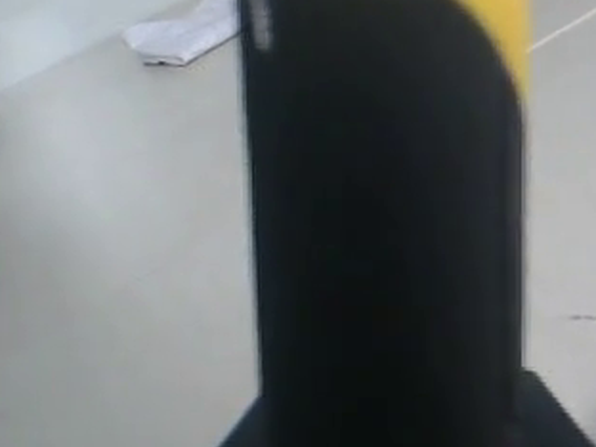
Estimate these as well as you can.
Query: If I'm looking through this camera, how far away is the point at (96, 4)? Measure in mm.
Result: 1875
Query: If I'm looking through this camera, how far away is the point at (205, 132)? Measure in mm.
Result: 1022
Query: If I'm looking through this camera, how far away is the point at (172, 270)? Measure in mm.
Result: 730
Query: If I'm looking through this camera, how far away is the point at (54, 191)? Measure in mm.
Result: 1082
